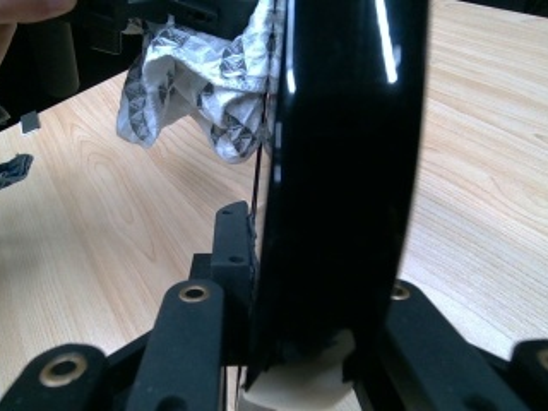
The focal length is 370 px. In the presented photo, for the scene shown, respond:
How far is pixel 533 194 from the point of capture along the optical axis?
270 millimetres

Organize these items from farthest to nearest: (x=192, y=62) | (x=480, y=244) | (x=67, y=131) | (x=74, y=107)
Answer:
(x=74, y=107), (x=67, y=131), (x=480, y=244), (x=192, y=62)

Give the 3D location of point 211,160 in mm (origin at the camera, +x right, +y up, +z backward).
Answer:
(-58, 42, -339)

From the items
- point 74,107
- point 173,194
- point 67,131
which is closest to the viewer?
point 173,194

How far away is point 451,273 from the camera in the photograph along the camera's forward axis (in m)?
0.237

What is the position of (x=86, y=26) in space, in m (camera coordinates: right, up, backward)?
(-0.090, 0.086, -0.171)

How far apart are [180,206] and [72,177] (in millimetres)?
132

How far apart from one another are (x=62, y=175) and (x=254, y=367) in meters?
0.364

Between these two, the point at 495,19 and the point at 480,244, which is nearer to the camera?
the point at 480,244

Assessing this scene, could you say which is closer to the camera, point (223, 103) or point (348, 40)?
point (348, 40)

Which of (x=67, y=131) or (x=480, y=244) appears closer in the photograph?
(x=480, y=244)

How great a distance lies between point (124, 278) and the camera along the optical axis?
0.263 metres

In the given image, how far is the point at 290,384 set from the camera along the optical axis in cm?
6.5

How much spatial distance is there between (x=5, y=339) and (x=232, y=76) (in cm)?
23.4

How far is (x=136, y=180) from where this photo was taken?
1.098ft

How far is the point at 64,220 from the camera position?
0.311 meters

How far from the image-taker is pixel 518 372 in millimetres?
60

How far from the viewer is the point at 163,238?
284 millimetres

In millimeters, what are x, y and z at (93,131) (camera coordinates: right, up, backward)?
(-203, 84, -401)

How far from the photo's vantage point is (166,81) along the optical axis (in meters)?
0.184

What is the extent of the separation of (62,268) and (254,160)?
17.7cm

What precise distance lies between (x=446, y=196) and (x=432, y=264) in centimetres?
6.1

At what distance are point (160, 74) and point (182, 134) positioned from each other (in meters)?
0.196
